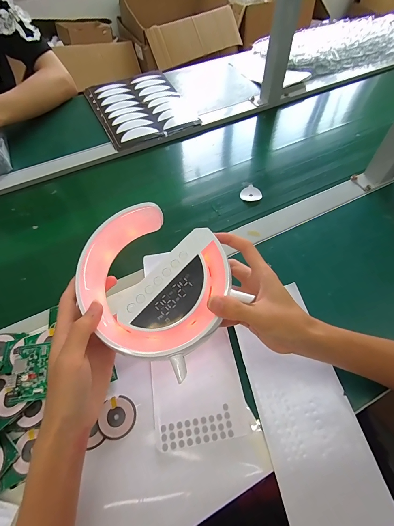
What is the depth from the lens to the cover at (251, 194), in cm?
50.9
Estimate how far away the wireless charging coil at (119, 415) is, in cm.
29.4
